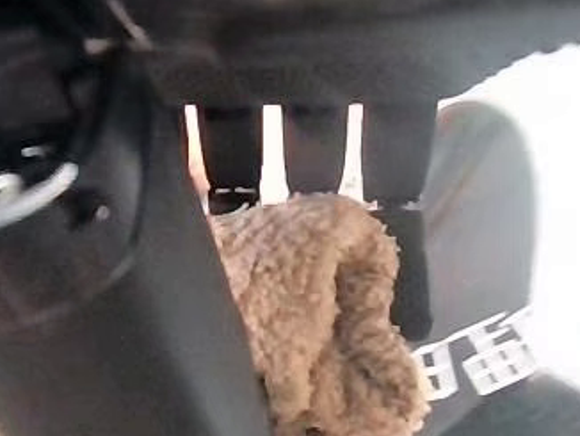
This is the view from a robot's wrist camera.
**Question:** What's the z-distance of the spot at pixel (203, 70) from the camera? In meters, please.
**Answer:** approx. 0.067 meters

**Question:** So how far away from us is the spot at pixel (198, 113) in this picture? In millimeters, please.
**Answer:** approx. 104 millimeters

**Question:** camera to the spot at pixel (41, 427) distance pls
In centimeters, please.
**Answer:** approx. 7.2 centimeters

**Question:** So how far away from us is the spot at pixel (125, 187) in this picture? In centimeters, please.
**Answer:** approx. 6.5 centimeters

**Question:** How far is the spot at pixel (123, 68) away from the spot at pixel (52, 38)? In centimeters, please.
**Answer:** approx. 0.9 centimeters

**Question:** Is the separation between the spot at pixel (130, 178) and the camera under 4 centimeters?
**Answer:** no

